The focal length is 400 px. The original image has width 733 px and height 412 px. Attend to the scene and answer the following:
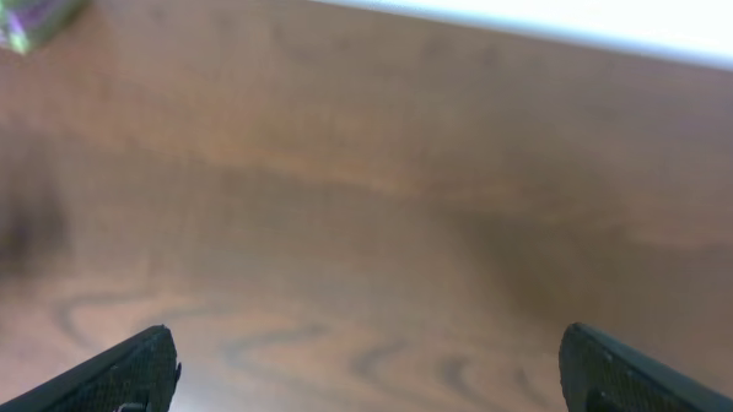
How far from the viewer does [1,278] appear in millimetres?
440

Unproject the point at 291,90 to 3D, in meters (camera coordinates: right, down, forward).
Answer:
(-0.109, -0.168, 0.577)

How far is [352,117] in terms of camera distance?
562mm

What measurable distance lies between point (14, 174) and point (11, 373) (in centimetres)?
24.7

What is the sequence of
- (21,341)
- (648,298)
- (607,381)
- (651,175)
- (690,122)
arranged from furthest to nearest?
(690,122) → (651,175) → (648,298) → (21,341) → (607,381)

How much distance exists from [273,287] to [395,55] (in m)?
0.396

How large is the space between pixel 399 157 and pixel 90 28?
1.722ft

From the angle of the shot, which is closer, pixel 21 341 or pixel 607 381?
pixel 607 381

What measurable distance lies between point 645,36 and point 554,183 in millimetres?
316

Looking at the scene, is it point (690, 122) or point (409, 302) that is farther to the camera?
point (690, 122)

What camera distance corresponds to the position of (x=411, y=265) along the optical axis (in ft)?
1.546

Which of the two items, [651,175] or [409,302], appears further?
[651,175]

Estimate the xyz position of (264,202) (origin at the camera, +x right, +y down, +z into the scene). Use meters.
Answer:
(-0.127, -0.004, 0.497)

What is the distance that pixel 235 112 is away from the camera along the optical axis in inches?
21.88

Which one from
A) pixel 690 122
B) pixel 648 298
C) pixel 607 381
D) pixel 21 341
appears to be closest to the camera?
pixel 607 381

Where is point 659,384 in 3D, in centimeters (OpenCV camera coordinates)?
(4.8, 2.9, 6.5)

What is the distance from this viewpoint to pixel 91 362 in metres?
0.072

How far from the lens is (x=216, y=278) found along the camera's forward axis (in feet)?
1.484

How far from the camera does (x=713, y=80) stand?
0.627 m

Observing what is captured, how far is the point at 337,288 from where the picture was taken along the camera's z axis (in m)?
0.455

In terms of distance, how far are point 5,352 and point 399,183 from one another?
472 millimetres

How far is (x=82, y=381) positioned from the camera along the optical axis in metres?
0.066

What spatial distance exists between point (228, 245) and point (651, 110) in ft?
2.065
